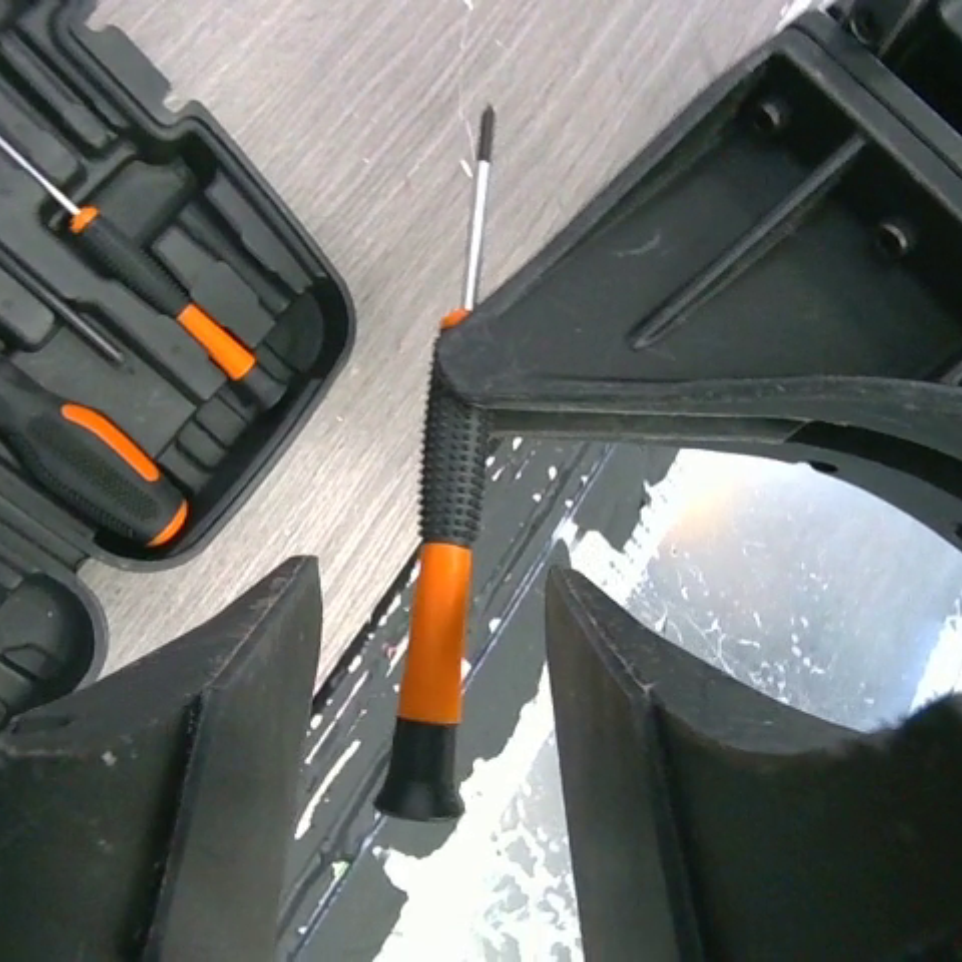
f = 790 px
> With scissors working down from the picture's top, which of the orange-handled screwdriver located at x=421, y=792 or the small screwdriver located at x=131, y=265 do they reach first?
the small screwdriver
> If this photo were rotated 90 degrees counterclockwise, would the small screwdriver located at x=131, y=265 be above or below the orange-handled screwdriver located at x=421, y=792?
below
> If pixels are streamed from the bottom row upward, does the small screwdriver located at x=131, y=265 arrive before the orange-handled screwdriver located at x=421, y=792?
no
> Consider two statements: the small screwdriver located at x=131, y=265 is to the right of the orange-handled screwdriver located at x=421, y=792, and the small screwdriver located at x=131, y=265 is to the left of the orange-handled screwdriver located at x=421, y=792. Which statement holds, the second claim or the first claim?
the second claim
